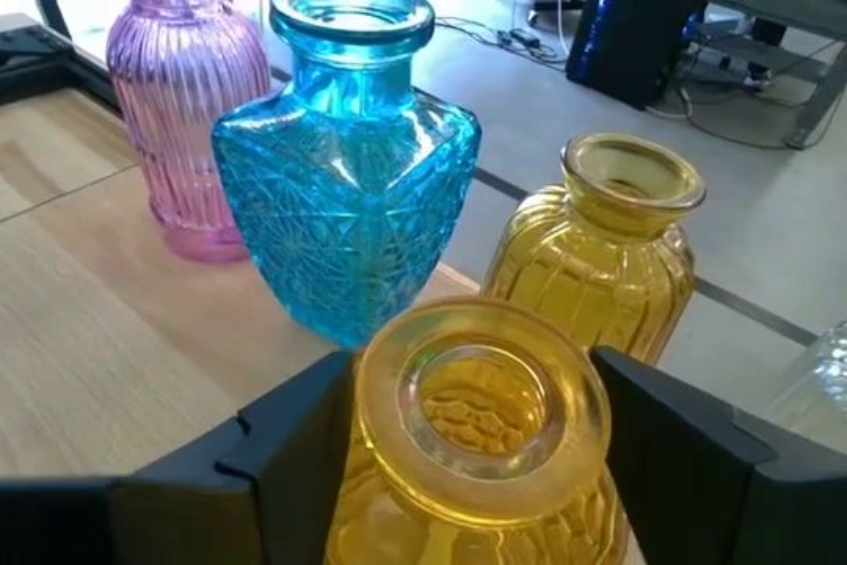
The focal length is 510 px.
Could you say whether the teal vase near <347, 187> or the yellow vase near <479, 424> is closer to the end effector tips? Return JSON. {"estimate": "yellow vase"}
